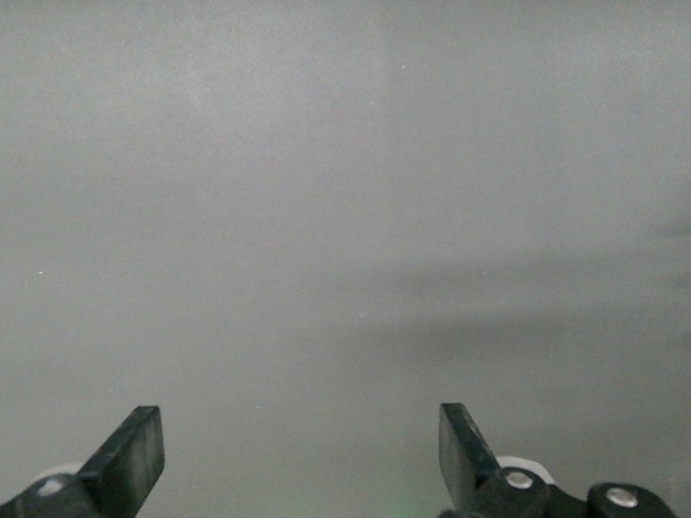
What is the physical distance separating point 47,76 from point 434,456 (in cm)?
66.0

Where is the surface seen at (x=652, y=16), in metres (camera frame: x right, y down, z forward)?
(0.331, -0.262, 0.517)

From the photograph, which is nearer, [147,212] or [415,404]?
[147,212]

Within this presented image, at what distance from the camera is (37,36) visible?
0.51 meters

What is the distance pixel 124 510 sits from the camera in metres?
0.12

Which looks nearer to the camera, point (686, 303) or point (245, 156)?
point (245, 156)

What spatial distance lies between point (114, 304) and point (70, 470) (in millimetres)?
251

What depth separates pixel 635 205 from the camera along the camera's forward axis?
561mm

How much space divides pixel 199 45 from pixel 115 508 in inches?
20.02

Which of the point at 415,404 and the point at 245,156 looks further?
the point at 415,404

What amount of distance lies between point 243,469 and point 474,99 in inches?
21.60

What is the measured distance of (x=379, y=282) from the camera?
1.895ft

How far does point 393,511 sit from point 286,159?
0.49 m

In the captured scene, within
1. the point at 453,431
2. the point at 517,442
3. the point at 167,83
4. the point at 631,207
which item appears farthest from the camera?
the point at 517,442

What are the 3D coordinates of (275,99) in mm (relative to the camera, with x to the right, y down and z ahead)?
(-79, -179, 530)

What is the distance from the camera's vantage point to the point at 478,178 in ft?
1.81

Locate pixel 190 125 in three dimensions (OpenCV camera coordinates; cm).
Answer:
(-17.7, -15.2, 53.4)

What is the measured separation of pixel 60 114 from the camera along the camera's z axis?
0.53 meters

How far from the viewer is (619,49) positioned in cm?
52.4

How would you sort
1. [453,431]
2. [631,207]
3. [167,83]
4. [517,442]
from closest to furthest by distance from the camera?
[453,431], [167,83], [631,207], [517,442]

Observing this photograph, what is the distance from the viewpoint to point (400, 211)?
559mm

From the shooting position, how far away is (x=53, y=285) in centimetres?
57.3

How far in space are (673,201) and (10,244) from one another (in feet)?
2.60
